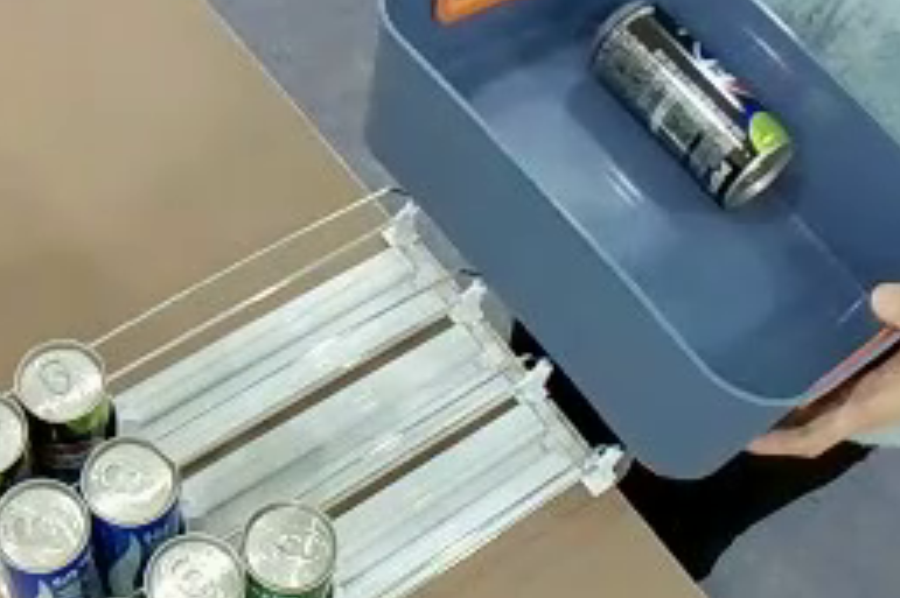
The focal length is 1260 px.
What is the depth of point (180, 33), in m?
0.970
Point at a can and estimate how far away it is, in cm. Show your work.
Location: (730, 141)
Edge pixels: (608, 21), (769, 182)
Size in pixels = sqrt((769 - 608)^2 + (182 - 21)^2) = 228 px
Real size: about 13.1 cm
Depth = focal length * real size / size in pixels = 1260 * 13.1 / 228 = 72.4 cm
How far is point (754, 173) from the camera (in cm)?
66.8
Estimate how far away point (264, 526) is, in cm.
65.0
